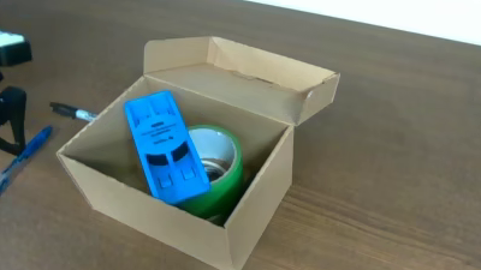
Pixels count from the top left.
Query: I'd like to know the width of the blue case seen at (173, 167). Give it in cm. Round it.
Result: 5 centimeters
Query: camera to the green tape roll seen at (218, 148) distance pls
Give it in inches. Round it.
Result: 17 inches
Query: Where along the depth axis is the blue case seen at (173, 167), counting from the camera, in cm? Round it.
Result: 37 centimeters
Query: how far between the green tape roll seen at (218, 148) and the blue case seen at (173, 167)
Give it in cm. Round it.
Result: 7 centimeters
